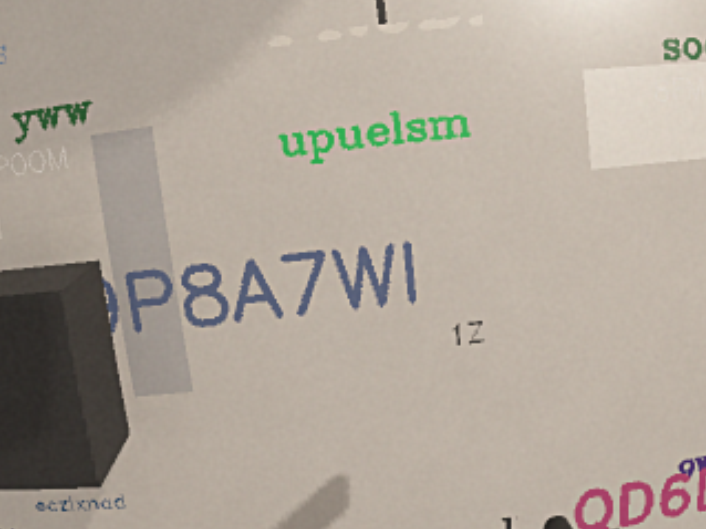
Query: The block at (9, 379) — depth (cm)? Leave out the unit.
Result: 18
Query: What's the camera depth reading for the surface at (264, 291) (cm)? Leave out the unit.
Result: 21
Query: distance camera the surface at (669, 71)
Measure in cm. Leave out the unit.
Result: 20
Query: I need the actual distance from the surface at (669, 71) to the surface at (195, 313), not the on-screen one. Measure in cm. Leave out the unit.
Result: 14
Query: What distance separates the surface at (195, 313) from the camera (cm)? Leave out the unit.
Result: 21
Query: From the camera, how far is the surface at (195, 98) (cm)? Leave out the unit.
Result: 20
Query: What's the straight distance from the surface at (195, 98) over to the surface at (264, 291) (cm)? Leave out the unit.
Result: 5
